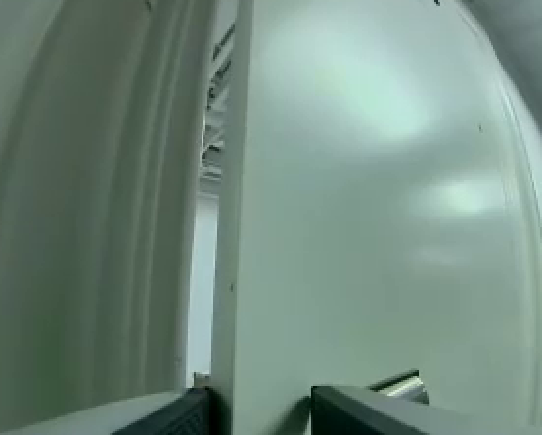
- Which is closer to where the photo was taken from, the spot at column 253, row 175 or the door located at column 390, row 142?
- That would be the spot at column 253, row 175.
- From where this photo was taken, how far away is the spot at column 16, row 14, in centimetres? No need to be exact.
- I'd say 14cm.
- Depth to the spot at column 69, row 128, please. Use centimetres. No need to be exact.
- It's roughly 15cm from the lens.
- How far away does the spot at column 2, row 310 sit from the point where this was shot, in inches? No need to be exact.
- It's roughly 4in from the lens.
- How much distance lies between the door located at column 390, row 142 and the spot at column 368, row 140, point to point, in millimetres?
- roughly 20mm
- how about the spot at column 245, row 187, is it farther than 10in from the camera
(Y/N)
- N
